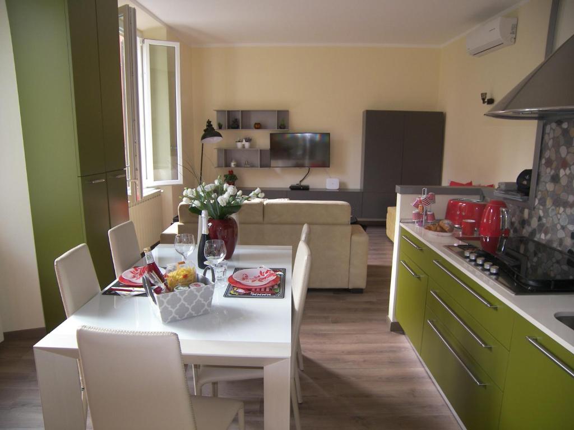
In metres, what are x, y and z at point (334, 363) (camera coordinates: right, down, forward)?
(0.31, 0.95, 2.52)

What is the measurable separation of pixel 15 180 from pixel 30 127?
369 millimetres

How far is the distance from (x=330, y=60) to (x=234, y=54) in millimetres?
1561

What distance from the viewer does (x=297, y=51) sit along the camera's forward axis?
20.9 ft

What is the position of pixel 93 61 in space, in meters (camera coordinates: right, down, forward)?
(-1.35, -1.07, 2.73)

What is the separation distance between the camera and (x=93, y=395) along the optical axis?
1.11m

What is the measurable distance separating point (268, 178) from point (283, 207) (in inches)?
131

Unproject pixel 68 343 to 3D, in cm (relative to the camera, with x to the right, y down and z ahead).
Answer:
(-73, 43, 131)

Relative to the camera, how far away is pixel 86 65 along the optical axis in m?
2.63

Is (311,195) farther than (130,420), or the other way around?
(311,195)

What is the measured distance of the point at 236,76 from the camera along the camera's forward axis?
21.2 feet

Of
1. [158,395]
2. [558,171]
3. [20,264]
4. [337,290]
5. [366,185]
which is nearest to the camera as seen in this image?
[158,395]

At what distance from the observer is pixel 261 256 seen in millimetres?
2260

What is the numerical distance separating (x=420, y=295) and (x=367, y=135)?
13.6 ft

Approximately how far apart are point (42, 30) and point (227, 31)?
3.61 metres

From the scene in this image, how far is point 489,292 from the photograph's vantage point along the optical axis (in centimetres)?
162

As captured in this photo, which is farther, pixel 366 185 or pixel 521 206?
pixel 366 185

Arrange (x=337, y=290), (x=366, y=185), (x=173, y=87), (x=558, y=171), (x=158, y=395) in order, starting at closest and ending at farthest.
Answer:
(x=158, y=395) → (x=558, y=171) → (x=337, y=290) → (x=173, y=87) → (x=366, y=185)

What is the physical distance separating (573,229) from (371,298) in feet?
6.22

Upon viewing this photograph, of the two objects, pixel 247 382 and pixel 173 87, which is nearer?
pixel 247 382

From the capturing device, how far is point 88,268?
1.78 metres

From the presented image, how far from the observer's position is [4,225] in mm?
2627

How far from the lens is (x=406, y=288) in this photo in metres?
2.68
